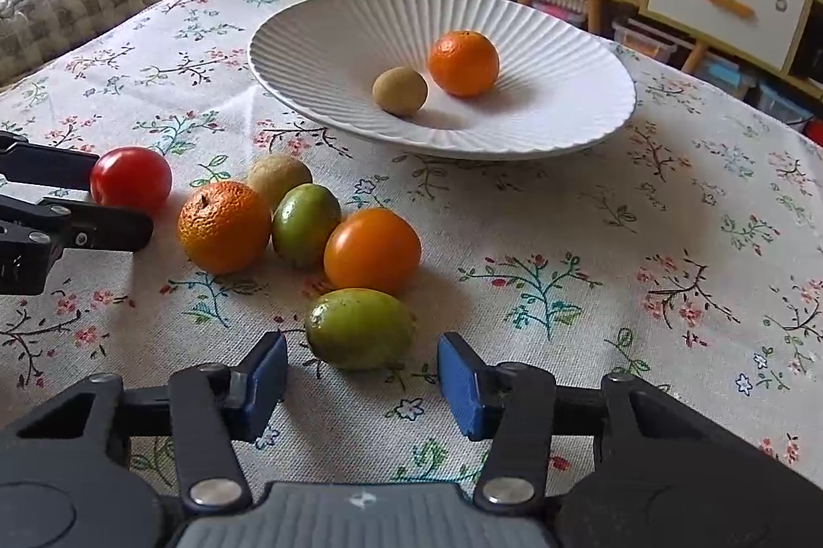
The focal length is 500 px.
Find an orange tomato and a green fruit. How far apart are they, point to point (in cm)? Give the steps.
Orange tomato: at (374, 249), depth ≈ 16.9 cm
Green fruit: at (356, 327), depth ≈ 14.8 cm
Difference across the image ≈ 2.4 cm
Depth difference = 16.9 - 14.8 = 2.1 cm
Total distance = √(difference across the image² + depth difference²) = √(2.4² + 2.1²) = 3.2 cm
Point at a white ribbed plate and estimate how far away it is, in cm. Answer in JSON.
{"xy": [563, 93], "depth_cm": 25.3}
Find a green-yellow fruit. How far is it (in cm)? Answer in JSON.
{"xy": [274, 174], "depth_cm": 20.2}
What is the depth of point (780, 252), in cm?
20.4
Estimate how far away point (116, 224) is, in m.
0.176
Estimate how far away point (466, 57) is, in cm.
25.7
